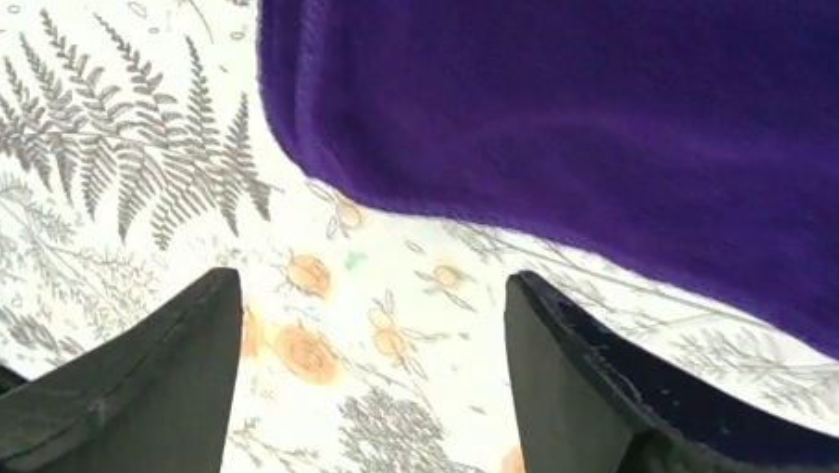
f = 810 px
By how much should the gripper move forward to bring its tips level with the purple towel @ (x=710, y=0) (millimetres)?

around 71 mm

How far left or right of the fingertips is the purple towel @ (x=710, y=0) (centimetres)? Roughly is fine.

right: 8 cm

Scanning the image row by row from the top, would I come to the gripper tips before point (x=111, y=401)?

yes

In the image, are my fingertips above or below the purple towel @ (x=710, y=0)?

below

